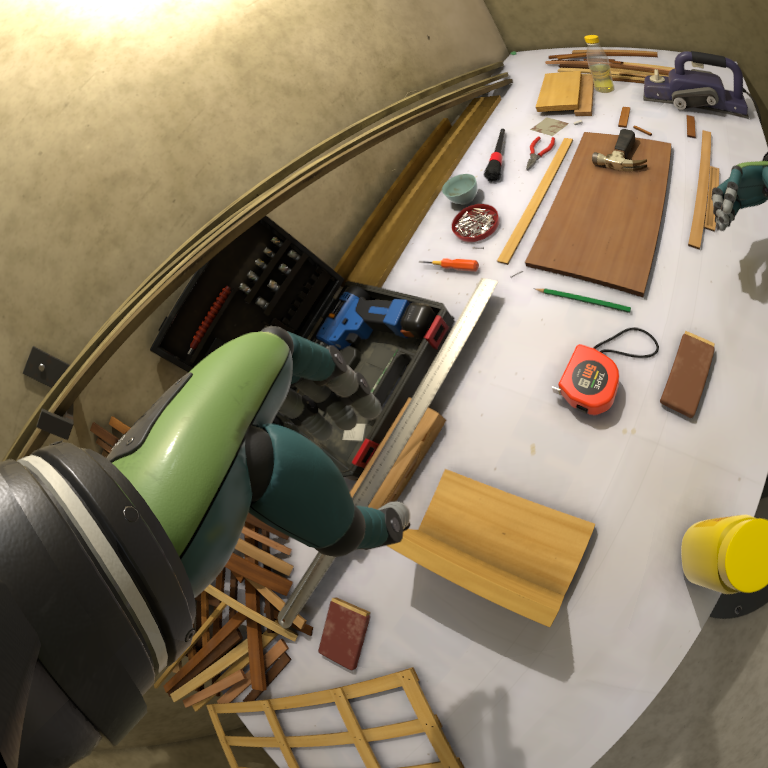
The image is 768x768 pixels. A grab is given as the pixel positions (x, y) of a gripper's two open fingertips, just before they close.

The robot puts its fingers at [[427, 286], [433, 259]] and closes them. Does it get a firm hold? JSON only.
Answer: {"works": false, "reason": "slips"}

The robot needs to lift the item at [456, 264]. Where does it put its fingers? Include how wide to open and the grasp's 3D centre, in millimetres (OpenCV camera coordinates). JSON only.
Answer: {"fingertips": [[458, 282], [461, 255]], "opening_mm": 61, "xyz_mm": [132, -200, 596]}

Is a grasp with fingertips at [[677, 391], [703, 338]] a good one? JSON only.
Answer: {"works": false, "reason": "finger_hits_object"}

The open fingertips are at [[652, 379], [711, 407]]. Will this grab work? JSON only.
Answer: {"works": true}

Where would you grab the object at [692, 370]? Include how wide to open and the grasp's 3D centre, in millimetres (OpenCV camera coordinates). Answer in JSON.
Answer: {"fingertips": [[665, 363], [711, 385]], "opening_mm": 71, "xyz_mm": [381, -12, 339]}

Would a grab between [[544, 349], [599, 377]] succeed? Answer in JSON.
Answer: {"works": false, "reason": "finger_hits_object"}

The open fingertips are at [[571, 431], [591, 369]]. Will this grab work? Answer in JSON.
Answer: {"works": false, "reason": "finger_hits_object"}

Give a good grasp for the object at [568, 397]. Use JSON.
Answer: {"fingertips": [[562, 370], [620, 404]]}

